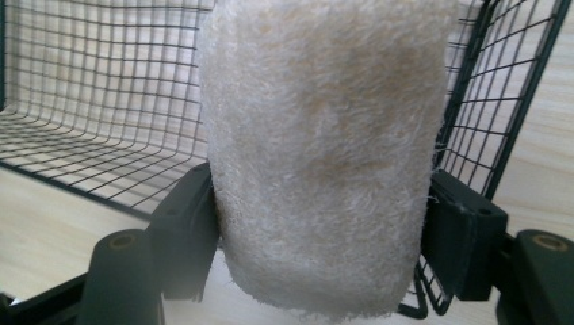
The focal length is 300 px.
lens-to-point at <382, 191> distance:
7cm
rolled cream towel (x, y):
<317, 148>
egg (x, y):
can't see any egg
